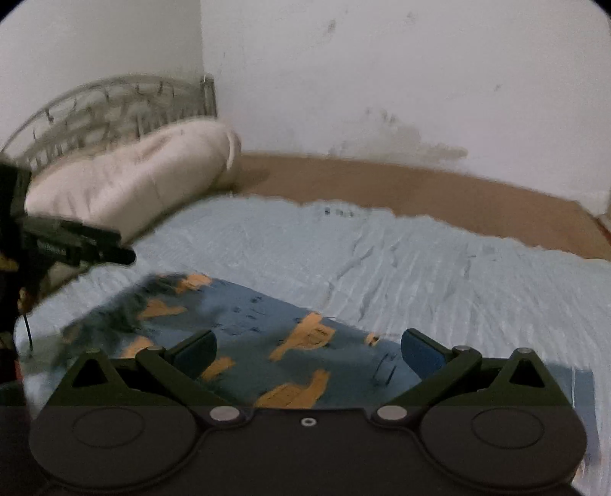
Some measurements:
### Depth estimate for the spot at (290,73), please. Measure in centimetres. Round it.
The spot at (290,73) sits about 125 cm away.

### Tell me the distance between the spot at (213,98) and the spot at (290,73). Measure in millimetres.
Just about 625 mm.

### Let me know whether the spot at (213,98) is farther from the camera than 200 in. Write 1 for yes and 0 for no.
0

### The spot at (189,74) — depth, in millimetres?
1413 mm, roughly.

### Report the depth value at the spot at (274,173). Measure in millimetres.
The spot at (274,173) sits about 1180 mm away.

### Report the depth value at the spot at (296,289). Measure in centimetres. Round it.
Around 40 cm.

